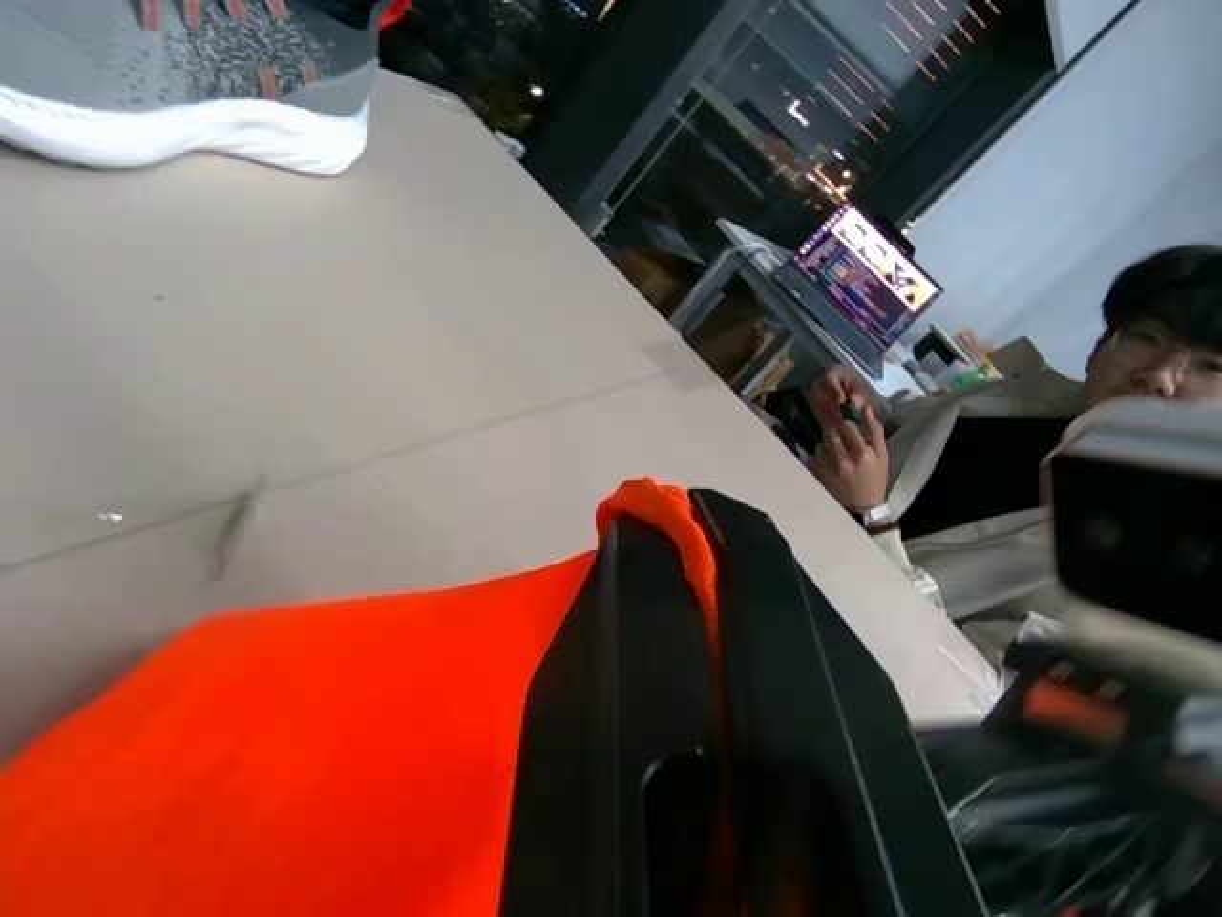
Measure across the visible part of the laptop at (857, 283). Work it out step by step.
Actual size ≈ 26.8 cm
Opposite edges: (811, 237), (904, 330)
Size in pixels = sqrt((904 - 811)^2 + (330 - 237)^2) = 132 px
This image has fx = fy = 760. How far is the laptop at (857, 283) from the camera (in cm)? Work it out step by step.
Depth = focal length * actual size / size in pixels = 760 * 26.8 / 132 = 154.3 cm
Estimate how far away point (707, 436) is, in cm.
58.7
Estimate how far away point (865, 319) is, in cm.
152.5
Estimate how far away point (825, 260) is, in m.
1.537
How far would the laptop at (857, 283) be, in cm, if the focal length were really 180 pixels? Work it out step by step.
Depth = focal length * actual size / size in pixels = 180 * 26.8 / 132 = 36.5 cm
